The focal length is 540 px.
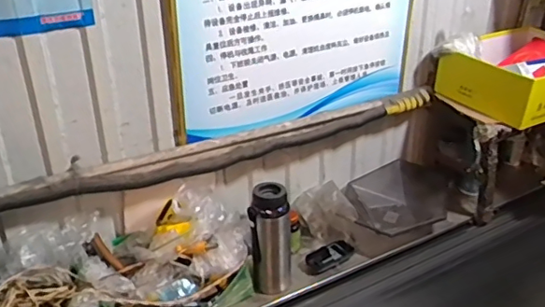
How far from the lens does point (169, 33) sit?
986 millimetres

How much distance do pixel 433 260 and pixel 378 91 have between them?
1.284ft

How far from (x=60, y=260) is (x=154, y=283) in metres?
0.17

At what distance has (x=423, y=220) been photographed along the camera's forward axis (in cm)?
125.4

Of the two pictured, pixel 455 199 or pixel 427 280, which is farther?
pixel 455 199

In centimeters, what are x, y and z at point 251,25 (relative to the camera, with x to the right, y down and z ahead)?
(-4.0, -24.8, 105.3)

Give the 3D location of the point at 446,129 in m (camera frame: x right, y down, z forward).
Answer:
(0.413, -0.058, 1.292)

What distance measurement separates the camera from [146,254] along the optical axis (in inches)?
38.91

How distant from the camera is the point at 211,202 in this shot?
3.589 ft

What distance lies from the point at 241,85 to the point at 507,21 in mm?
658

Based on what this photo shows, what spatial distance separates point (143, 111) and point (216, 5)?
0.24 metres

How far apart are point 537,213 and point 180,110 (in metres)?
0.87

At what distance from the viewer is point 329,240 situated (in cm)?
119.8

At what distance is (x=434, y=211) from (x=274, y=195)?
0.43 meters

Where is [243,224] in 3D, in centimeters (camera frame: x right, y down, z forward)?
(-5.8, 14.2, 108.6)

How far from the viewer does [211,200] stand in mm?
1099

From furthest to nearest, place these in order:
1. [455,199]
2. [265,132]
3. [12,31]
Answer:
[455,199] → [265,132] → [12,31]

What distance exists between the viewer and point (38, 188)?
3.087 ft

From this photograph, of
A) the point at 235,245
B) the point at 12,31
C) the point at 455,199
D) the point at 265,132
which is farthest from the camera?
the point at 455,199

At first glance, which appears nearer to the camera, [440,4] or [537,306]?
[537,306]

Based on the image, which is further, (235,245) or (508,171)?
(508,171)

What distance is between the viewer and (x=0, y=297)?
34.92 inches

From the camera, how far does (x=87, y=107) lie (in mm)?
968
